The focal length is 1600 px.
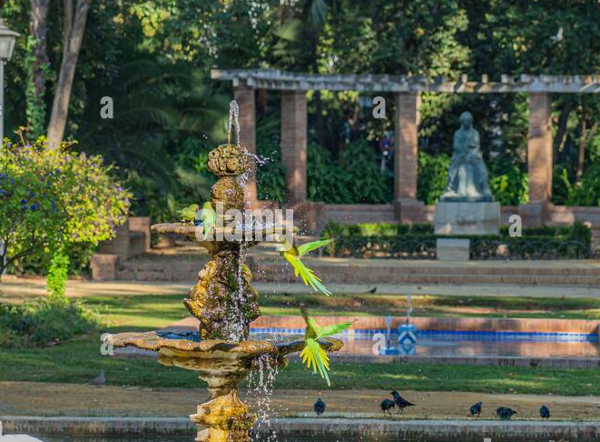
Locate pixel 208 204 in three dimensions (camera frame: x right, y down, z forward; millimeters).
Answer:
(-552, -101, 9603)

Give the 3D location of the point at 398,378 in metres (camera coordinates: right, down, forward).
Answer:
(1.19, 1.91, 19.33)

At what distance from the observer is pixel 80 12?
36.4 m

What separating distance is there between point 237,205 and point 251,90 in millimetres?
33919

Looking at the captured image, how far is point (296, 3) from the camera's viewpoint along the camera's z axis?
48.7 m

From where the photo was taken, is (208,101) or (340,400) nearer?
(340,400)

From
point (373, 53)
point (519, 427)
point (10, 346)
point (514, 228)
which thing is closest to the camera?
point (519, 427)

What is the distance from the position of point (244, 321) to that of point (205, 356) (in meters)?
0.35

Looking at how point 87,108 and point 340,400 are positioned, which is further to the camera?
point 87,108

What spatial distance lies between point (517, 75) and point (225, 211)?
37821 mm

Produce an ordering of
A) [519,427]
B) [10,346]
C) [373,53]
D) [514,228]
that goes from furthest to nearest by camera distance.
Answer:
1. [373,53]
2. [514,228]
3. [10,346]
4. [519,427]

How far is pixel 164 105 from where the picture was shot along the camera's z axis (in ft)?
138

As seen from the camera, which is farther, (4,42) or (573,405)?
(4,42)

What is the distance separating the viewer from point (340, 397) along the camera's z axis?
1766 centimetres

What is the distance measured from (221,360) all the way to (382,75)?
3514 cm

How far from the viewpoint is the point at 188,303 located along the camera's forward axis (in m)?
9.50

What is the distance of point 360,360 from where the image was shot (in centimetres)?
2099

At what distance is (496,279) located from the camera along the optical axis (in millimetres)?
34207

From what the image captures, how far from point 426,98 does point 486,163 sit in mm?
2700

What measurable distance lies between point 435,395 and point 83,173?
27.8ft

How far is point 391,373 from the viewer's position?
19894 millimetres

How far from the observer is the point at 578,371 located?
20.1 m

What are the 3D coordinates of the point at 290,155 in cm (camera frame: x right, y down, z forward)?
(-25, -178, 4331)
